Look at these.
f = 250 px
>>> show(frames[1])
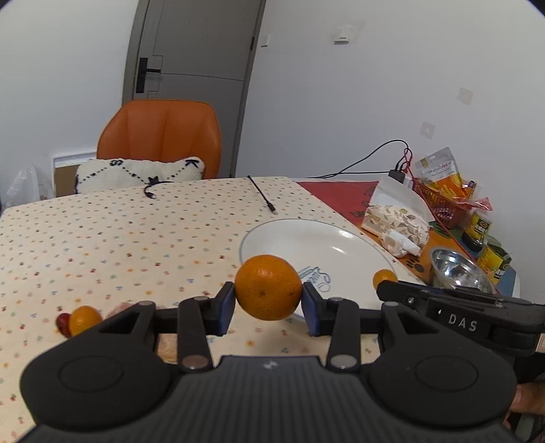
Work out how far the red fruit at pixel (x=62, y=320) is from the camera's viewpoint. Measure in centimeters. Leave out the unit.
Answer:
16.8
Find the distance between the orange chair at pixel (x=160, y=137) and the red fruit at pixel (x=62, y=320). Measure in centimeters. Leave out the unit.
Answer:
83.5
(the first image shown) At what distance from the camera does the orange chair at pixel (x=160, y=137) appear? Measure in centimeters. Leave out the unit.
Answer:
85.1
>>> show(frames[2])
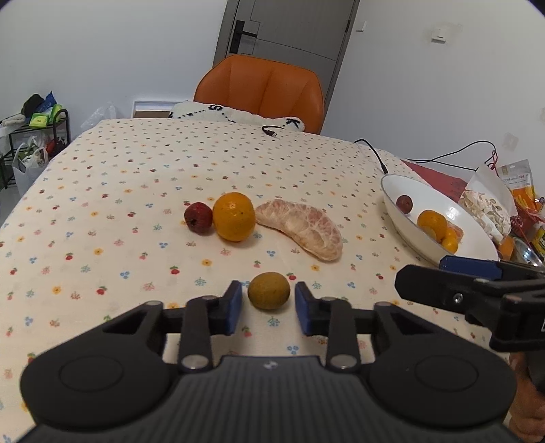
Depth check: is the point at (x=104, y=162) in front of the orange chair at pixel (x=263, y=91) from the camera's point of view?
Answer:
Yes.
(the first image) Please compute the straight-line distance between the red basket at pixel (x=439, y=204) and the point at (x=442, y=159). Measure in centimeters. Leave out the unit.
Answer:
15.6
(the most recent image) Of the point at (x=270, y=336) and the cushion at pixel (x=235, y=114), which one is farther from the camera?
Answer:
cushion at pixel (x=235, y=114)
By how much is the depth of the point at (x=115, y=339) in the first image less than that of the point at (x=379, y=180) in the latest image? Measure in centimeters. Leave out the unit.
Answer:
37.0
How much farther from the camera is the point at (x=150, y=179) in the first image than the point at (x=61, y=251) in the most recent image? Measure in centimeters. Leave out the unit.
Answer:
62.4
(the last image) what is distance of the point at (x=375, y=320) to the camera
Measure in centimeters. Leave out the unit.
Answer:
9.1
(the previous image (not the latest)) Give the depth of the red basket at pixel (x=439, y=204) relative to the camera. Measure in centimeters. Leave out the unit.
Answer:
64.5
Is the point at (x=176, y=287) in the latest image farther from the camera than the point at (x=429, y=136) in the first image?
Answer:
No.
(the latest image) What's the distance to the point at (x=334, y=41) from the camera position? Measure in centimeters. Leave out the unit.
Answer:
141.4
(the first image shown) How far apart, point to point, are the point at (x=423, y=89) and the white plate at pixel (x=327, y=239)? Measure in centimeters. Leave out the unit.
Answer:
77.5
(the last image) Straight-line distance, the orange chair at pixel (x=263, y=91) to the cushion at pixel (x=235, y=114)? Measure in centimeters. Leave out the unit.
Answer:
17.3
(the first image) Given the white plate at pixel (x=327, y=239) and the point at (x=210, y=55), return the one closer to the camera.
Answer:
white plate at pixel (x=327, y=239)
